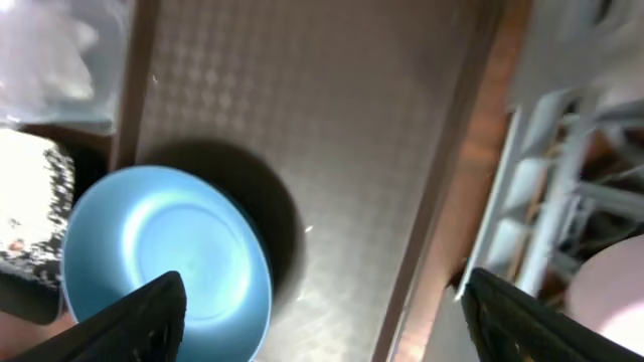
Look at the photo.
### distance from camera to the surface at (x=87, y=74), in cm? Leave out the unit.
30.1

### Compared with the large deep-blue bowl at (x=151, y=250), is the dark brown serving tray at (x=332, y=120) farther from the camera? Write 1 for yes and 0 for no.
0

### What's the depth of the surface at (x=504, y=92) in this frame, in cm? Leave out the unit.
25.1

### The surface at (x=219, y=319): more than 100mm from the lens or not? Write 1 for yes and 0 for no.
1

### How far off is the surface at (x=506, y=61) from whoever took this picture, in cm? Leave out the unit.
24.9

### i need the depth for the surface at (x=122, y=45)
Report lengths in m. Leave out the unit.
0.304

